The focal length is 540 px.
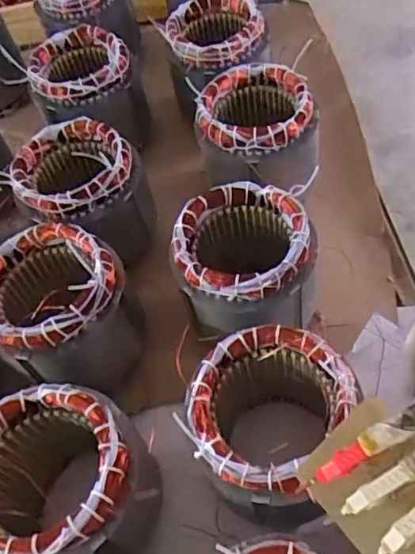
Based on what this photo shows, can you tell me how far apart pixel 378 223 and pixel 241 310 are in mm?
294

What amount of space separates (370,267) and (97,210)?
0.353 m

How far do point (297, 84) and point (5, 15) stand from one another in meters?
1.452

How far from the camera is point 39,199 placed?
630 mm

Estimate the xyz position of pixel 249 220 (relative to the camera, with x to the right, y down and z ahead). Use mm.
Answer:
(49, -66, 621)

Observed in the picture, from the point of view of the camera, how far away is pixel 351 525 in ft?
1.058

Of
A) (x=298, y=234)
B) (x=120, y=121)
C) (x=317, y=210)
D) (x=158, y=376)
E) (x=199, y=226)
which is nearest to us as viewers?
(x=298, y=234)

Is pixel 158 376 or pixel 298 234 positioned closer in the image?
pixel 298 234

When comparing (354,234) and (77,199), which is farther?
(354,234)

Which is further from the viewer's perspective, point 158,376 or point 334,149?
point 334,149

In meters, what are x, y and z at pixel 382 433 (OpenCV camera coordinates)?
(0.102, 0.090, 0.311)

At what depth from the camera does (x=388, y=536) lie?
30.6 cm

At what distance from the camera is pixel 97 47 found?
822 millimetres

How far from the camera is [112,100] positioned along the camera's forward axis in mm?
789

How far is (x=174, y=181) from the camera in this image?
32.94 inches

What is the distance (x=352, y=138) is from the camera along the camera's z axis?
79.9 centimetres

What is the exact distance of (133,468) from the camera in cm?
46.5

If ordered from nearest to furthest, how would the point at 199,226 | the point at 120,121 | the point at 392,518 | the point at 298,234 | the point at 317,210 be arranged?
the point at 392,518, the point at 298,234, the point at 199,226, the point at 317,210, the point at 120,121

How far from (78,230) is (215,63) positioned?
0.351 meters

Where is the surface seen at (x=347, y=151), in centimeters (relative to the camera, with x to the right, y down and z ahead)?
(20.8, -18.7, 78.9)

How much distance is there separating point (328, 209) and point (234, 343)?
32.7 cm

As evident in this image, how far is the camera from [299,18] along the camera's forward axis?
111.2cm

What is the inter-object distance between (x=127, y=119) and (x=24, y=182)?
0.795ft
